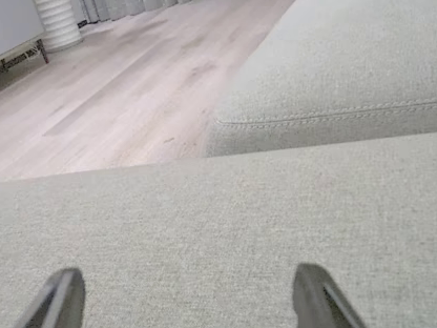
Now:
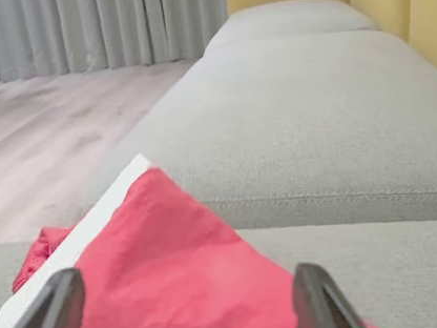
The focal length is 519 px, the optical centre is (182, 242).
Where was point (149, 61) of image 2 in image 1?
out of view
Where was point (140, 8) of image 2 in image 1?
out of view
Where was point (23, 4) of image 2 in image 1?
out of view
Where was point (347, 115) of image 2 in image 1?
out of view
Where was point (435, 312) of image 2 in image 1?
out of view
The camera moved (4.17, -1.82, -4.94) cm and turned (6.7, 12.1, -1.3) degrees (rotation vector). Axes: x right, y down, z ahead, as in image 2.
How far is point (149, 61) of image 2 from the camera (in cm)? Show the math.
Match in image 1: out of view, so can't triangulate
Depth ~ 357.1 cm
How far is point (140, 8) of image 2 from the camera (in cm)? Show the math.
Match in image 1: out of view, so can't triangulate
Depth ~ 343.4 cm
